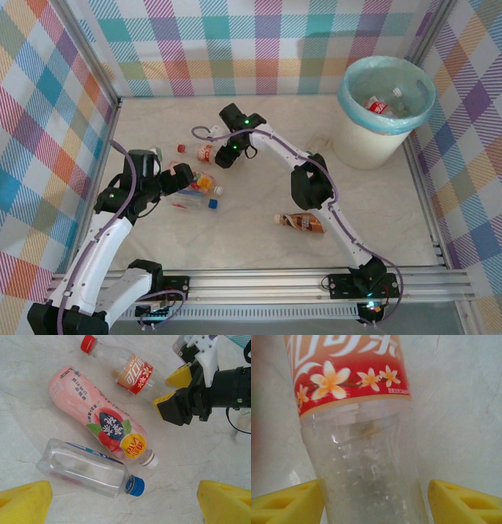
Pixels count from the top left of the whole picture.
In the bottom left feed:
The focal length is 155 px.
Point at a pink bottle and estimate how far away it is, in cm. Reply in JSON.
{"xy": [98, 423], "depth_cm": 22.1}
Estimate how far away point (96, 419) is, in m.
0.219
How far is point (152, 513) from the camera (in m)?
0.293
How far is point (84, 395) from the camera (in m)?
0.215
